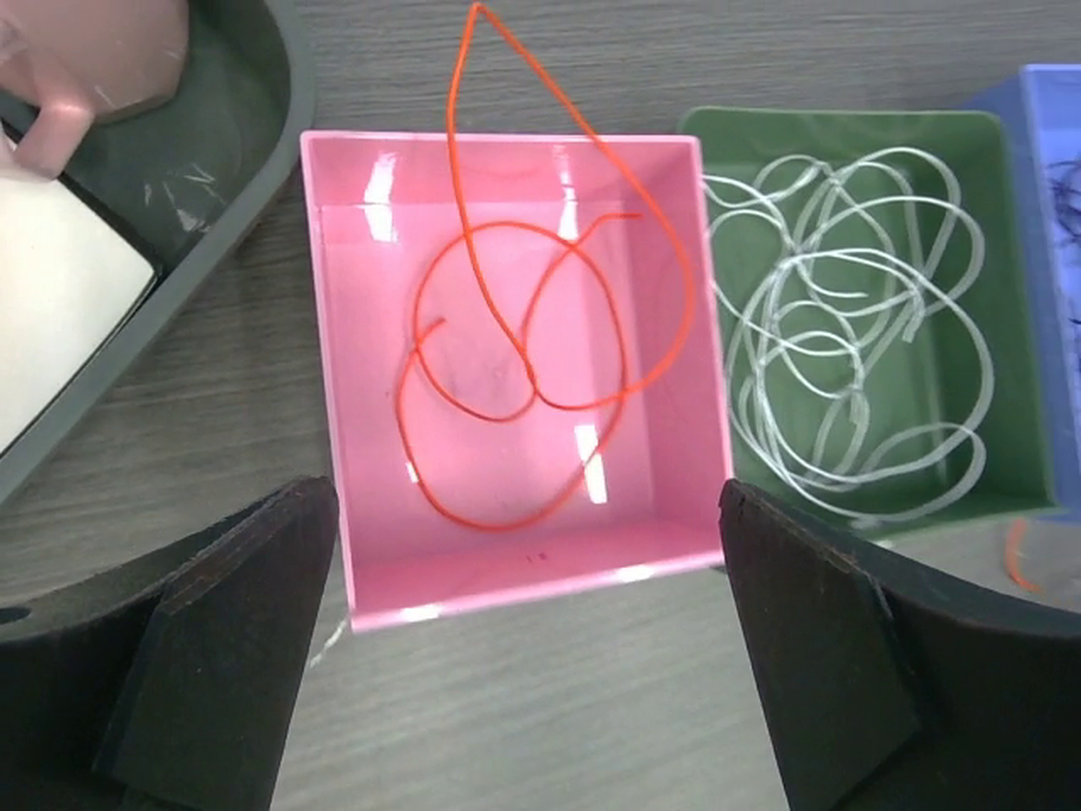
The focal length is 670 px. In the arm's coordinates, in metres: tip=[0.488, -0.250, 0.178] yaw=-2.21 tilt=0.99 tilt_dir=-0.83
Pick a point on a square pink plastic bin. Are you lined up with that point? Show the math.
Square pink plastic bin: pixel (347, 364)
Going straight down, the gripper lands at: (436, 479)
Gap right in the image ≈ -0.039 m
Gap up in the image ≈ 0.049 m
Image right, in the arm's axes = (cos(yaw), sin(yaw)) = (cos(-2.21), sin(-2.21)) = (-0.597, -0.803)
Image up, in the arm's axes = (-sin(yaw), cos(yaw)) = (0.803, -0.597)
Move = gap right × image right + gap up × image up = -0.039 × (-0.597, -0.803) + 0.049 × (0.803, -0.597) = (0.063, 0.002) m
New position = tip + move = (0.488, -0.250) + (0.063, 0.002) = (0.551, -0.248) m
Distance to move = √(0.063² + 0.002²) = 0.063 m
Lined up (within 0.02 m)? 0.063 ≥ 0.02, so no
